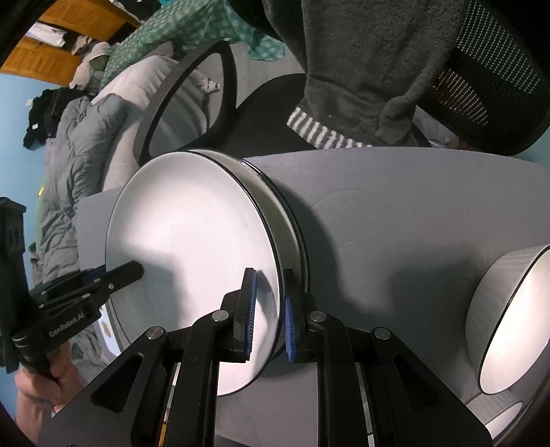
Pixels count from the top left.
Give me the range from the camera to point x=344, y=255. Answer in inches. ~5.1 inches
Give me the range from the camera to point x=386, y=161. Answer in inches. ~4.6 inches
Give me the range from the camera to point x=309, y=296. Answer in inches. ~3.5 inches
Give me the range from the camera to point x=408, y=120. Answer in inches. ~9.2 inches
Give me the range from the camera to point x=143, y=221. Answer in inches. ~6.0 inches
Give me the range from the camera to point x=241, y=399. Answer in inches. ~6.5 inches
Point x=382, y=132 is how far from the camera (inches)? ~10.3 inches
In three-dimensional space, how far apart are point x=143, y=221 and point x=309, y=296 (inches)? ~5.5 inches
